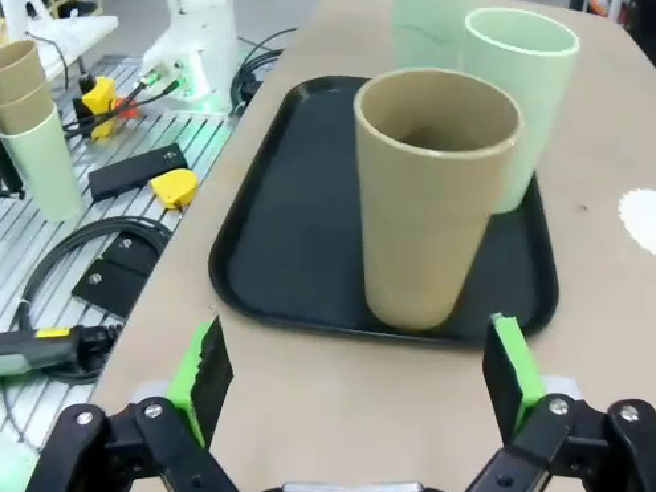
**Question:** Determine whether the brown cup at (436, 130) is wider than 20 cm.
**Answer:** No

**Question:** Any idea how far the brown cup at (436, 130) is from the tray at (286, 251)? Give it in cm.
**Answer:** Approximately 15.6 cm

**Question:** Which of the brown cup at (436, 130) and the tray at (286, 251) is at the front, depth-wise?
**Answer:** The brown cup

